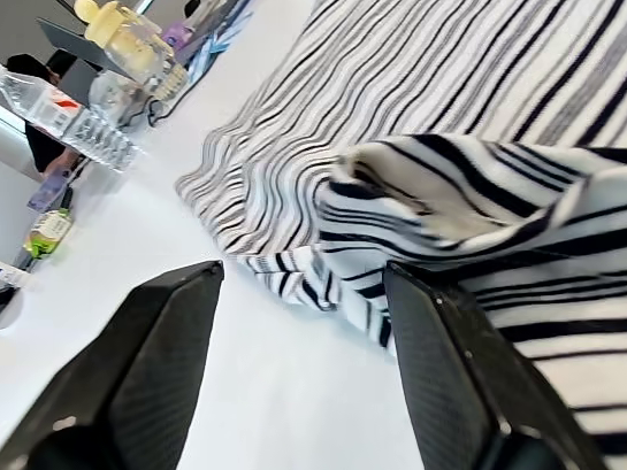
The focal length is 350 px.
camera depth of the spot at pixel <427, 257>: 8.8 cm
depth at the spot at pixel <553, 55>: 12.5 cm
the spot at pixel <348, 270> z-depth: 11.0 cm
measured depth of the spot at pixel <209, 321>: 9.2 cm
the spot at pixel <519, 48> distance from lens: 13.8 cm
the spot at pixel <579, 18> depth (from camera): 12.7 cm
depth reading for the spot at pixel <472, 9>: 17.5 cm
